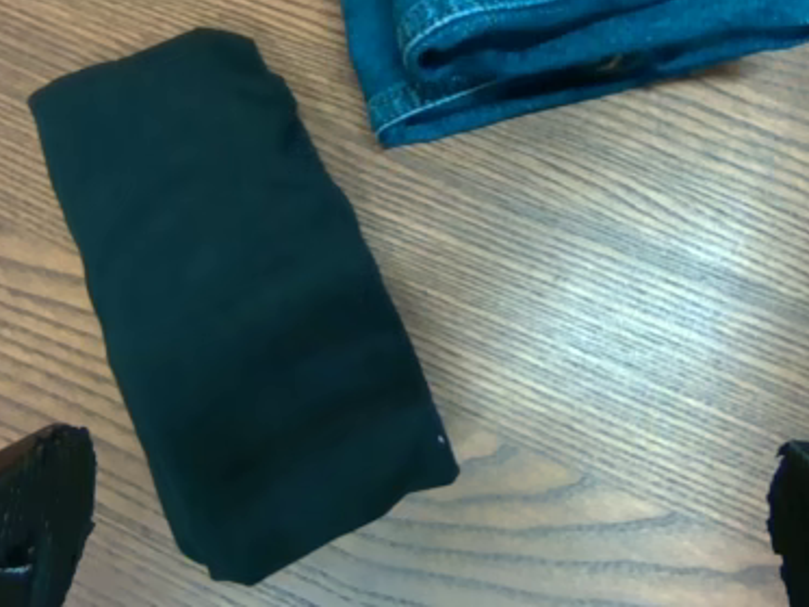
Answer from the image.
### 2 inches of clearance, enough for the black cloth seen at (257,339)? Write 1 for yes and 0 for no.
0

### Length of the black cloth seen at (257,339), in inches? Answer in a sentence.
It's about 7.3 inches long.

